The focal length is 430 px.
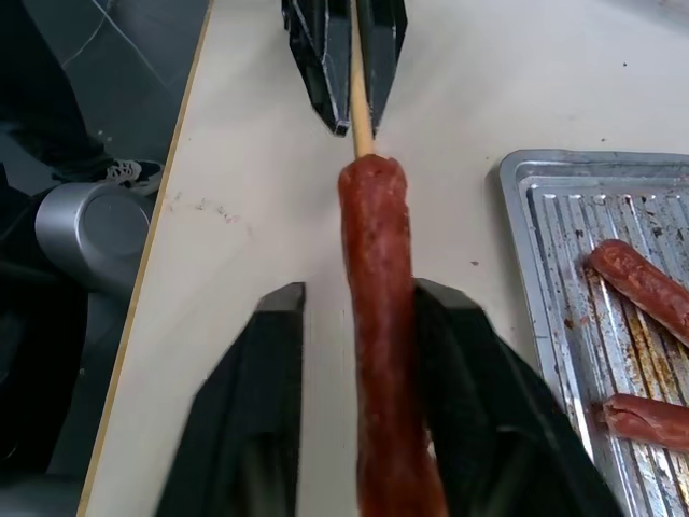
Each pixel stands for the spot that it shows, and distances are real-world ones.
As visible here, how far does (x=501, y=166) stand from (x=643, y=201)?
72mm

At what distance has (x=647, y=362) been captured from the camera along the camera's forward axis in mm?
172

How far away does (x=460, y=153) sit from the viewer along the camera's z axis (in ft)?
0.732

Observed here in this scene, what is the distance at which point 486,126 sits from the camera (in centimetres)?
23.1

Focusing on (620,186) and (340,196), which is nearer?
(340,196)

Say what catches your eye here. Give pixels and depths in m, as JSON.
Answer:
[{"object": "sausage", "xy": [378, 323], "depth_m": 0.089}]

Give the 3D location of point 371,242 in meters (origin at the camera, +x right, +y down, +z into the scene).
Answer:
(0.007, -0.003, 0.093)

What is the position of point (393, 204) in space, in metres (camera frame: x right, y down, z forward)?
(0.013, -0.012, 0.097)

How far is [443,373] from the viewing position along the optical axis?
0.073 meters

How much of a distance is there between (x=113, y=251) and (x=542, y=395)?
349 mm

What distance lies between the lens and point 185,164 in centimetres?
22.4

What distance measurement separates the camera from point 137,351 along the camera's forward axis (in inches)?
7.06

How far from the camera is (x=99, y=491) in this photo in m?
0.155

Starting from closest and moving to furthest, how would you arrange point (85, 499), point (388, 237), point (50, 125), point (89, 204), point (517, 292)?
point (388, 237), point (85, 499), point (517, 292), point (89, 204), point (50, 125)

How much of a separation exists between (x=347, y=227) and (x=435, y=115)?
0.163 m

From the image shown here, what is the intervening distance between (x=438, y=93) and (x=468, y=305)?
19.6 cm

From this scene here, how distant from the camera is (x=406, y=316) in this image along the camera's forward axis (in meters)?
0.090

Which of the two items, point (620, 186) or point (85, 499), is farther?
point (620, 186)
